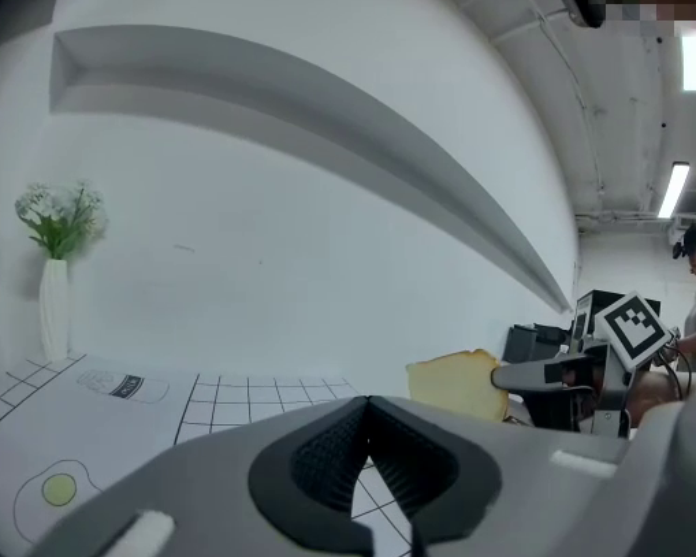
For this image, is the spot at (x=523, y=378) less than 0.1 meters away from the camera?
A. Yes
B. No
B
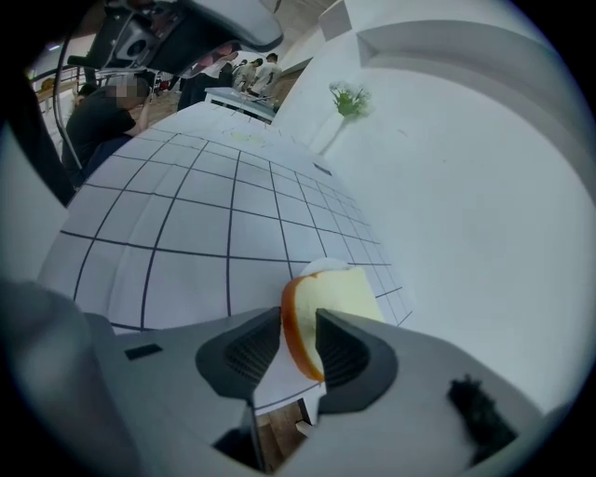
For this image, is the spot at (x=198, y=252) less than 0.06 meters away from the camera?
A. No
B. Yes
A
